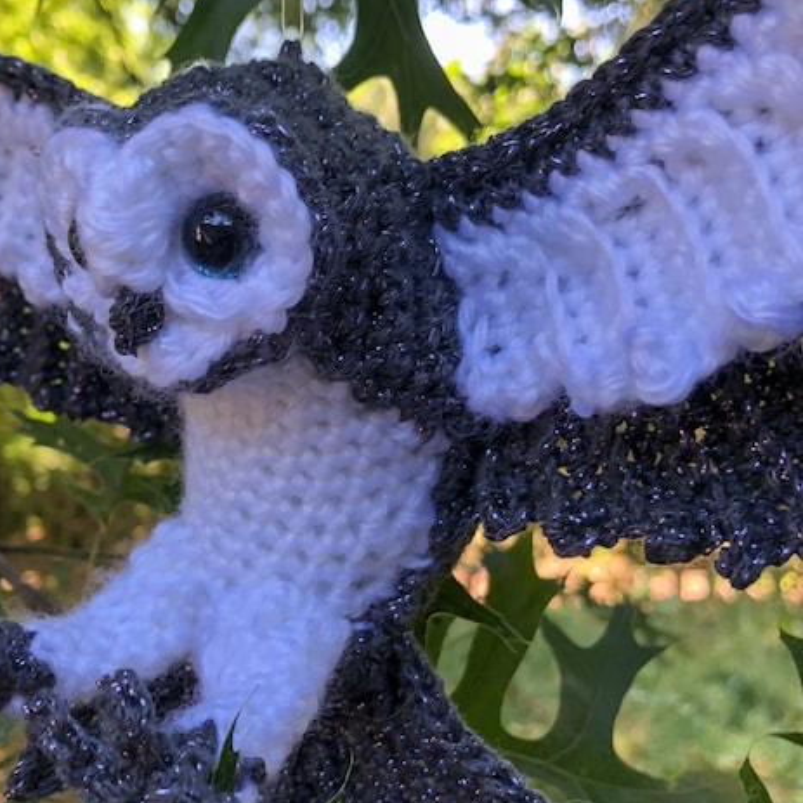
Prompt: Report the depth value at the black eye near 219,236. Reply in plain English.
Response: 24.1 cm from the camera.

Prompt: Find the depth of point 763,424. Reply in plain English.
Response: Somewhere near 24.3 cm.

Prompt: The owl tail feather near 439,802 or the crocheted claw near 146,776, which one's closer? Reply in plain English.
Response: That's the crocheted claw.

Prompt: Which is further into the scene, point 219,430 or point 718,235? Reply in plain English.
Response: Point 219,430, I'd say.

